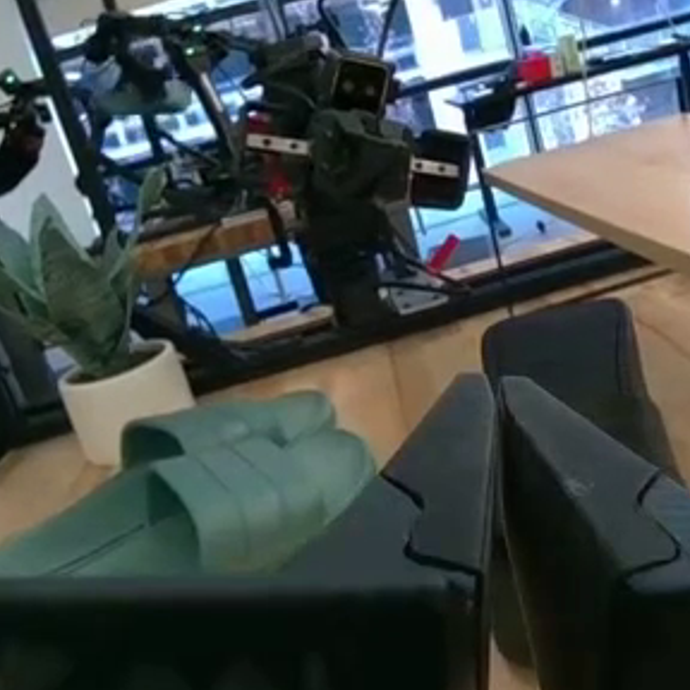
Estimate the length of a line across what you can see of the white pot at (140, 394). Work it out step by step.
True size ≈ 9.5 cm
Edges: (75, 426), (185, 380)
Apparent size = √((185 − 75)² + (426 − 380)²) = 119 px
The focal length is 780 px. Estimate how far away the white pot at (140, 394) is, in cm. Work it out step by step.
Depth = focal length × true size ÷ apparent size = 780 × 9.5 ÷ 119 = 62.3 cm
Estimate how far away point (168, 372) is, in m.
0.672
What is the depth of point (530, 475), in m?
0.086
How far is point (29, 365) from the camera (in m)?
0.764
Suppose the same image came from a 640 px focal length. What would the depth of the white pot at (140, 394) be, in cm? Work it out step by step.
Depth = focal length × true size ÷ apparent size = 640 × 9.5 ÷ 119 = 51.1 cm
